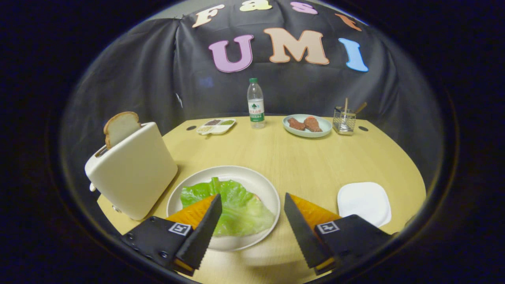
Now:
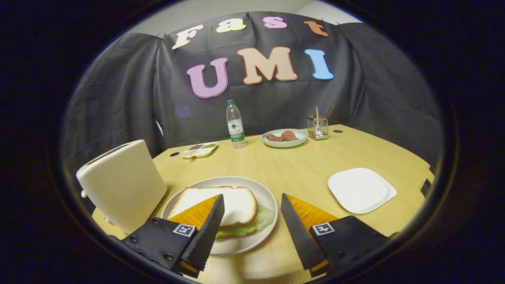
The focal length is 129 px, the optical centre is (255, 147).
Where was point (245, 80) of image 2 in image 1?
[271, 58]
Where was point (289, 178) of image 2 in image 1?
[300, 175]
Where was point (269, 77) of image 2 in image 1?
[298, 58]
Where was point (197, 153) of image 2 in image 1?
[213, 130]
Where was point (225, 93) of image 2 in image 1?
[249, 69]
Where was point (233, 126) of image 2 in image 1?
[254, 106]
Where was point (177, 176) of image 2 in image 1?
[189, 155]
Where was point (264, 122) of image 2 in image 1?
[289, 101]
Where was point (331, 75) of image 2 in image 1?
[365, 68]
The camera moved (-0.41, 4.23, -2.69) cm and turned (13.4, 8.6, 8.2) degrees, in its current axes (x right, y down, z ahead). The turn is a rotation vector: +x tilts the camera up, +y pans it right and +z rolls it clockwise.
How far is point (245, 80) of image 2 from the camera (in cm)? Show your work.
In image 1: (271, 58)
Lens distortion: too large to triangulate
Depth ≈ 74.5 cm
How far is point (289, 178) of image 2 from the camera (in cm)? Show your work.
In image 1: (300, 175)
Lens distortion: too large to triangulate
Depth ≈ 31.1 cm
